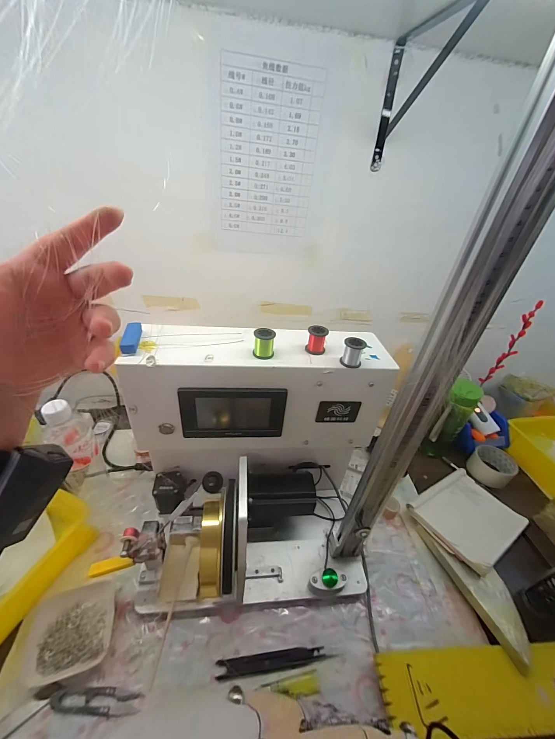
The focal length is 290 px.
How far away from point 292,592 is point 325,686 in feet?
0.34

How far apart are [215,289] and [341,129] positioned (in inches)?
13.79

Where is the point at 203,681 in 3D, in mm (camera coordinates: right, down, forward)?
(-95, 400, 375)

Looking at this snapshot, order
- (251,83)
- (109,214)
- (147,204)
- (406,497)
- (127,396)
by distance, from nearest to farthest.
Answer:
(109,214)
(127,396)
(251,83)
(147,204)
(406,497)

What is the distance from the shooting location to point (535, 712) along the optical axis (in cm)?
36.3

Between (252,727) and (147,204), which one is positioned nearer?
(252,727)

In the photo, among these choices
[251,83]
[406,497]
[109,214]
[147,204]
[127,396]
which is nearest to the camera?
[109,214]

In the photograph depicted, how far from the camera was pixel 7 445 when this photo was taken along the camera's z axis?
205 millimetres

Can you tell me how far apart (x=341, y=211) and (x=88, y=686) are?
79.6cm

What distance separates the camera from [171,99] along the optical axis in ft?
1.45

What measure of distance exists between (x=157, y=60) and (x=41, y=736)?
0.86 metres

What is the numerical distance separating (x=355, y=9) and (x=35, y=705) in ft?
3.22

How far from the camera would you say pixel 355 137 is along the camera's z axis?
485 mm

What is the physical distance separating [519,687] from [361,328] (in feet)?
1.95

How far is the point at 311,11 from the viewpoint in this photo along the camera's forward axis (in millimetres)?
397

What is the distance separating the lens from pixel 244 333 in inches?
16.25

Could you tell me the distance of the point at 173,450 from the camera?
498 millimetres

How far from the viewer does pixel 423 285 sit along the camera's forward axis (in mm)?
550

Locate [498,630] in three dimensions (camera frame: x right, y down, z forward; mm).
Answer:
(317, 376, 421)

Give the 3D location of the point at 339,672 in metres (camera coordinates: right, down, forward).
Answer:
(0.082, 0.400, 0.386)

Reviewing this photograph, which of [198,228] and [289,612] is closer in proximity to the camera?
[289,612]

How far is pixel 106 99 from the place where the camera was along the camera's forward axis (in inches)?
17.40

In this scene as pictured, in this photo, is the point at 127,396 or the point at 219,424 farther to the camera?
the point at 219,424
